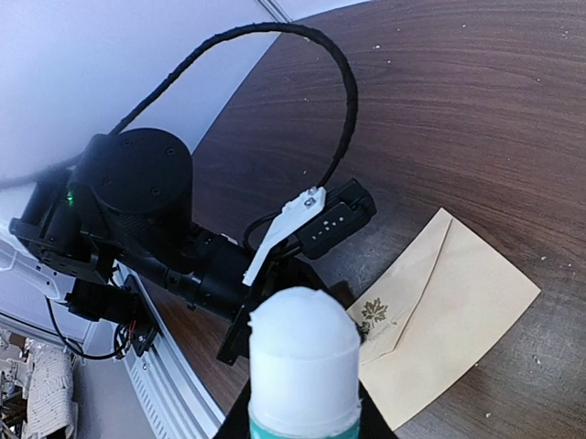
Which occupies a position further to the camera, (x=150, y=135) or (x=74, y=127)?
(x=74, y=127)

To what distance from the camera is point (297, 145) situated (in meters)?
0.421

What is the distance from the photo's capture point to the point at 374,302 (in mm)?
251

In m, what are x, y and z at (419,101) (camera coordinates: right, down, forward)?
(0.140, -0.132, 0.321)

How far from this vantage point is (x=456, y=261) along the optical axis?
0.223 m

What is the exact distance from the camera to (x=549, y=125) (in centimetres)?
21.0

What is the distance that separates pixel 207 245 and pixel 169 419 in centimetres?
29.1

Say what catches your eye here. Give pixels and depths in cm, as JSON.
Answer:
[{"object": "glue stick", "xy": [304, 352], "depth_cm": 5.2}]

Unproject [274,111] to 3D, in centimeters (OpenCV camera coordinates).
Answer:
(-3.9, -18.1, 50.8)

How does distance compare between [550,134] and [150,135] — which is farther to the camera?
[550,134]

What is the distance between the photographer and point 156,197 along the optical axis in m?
0.143

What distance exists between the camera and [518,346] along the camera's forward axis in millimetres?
165

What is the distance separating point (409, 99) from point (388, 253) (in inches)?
7.50

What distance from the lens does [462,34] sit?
0.323 m

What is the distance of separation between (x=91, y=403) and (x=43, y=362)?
212mm

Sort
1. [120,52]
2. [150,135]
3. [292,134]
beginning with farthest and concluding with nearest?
[120,52], [292,134], [150,135]

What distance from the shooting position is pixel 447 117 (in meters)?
0.288

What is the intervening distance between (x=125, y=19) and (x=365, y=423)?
2.506 feet
